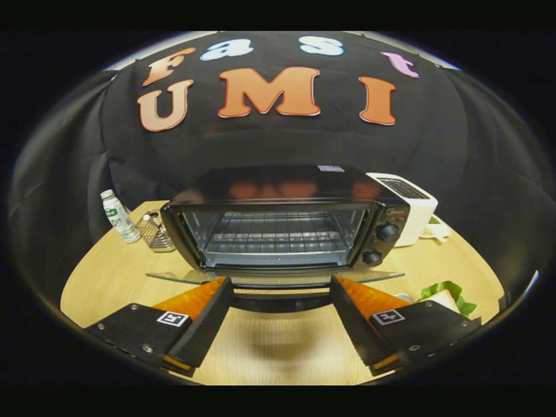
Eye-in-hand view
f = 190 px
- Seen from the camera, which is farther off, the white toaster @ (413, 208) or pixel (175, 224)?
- the white toaster @ (413, 208)
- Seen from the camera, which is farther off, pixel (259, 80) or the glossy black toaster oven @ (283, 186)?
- pixel (259, 80)
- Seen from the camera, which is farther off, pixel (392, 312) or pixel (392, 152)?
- pixel (392, 152)
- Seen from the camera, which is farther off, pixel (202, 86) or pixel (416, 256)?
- pixel (202, 86)
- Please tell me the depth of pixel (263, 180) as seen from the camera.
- 33.1 centimetres
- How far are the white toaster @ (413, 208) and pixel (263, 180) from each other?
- 31.1 centimetres
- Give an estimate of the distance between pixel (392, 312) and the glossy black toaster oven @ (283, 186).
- 25.9 centimetres
